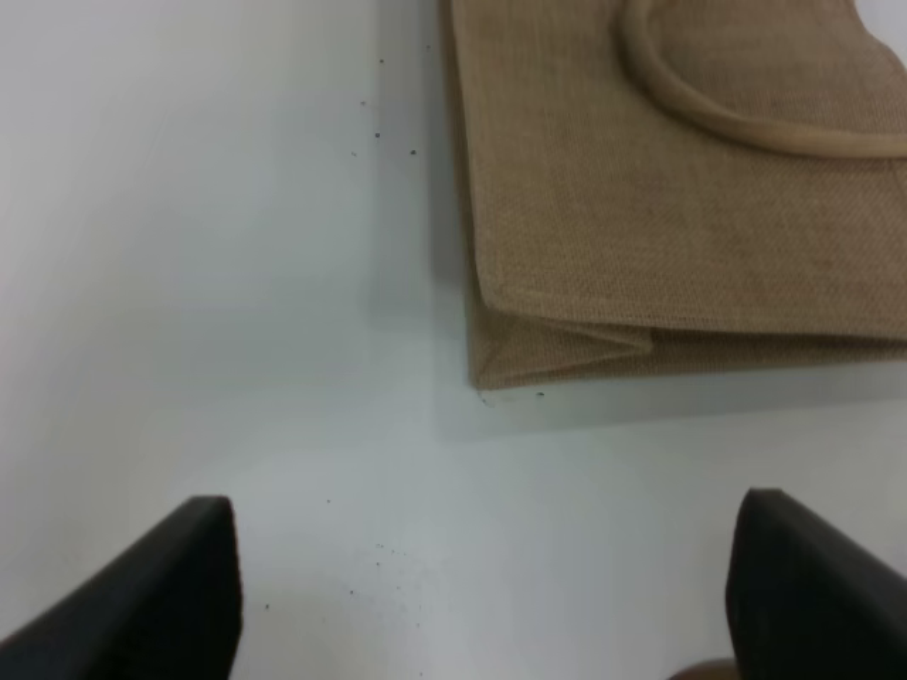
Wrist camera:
Along the tool axis, the bag @ (612, 276) sits beyond the tool tip by 0.22 m.
Relative to the end effector, the bag @ (612, 276) falls on the right.
